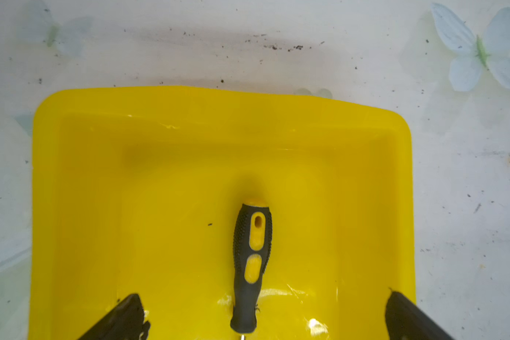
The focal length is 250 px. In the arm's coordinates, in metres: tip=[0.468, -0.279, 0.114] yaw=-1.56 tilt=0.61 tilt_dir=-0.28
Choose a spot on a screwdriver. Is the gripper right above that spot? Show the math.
Screwdriver: at (254, 222)
Where the gripper would land: (244, 264)
Error right in the picture ≈ 0.006 m
Error up in the picture ≈ 0.026 m
Picture right, in the arm's axes = (cos(yaw), sin(yaw)) = (cos(-1.56), sin(-1.56)) = (0.011, -1.000)
Picture up, in the arm's axes = (-sin(yaw), cos(yaw)) = (1.000, 0.011)
Move = error right · picture right + error up · picture up = 0.006 · (0.011, -1.000) + 0.026 · (1.000, 0.011) = (0.026, -0.006) m
Target = tip + move = (0.468, -0.279) + (0.026, -0.006) = (0.494, -0.285) m
Distance to move = √(0.026² + (-0.006)²) = 0.027 m
Lined up (within 0.02 m)? 0.027 ≥ 0.02, so no
